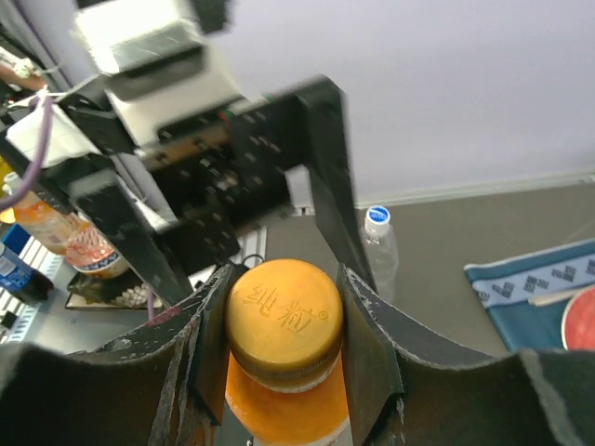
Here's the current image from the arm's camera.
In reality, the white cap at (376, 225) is 3.0 centimeters wide.
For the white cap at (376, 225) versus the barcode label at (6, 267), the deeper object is the barcode label.
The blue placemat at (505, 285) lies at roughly 59.6 centimeters from the camera.
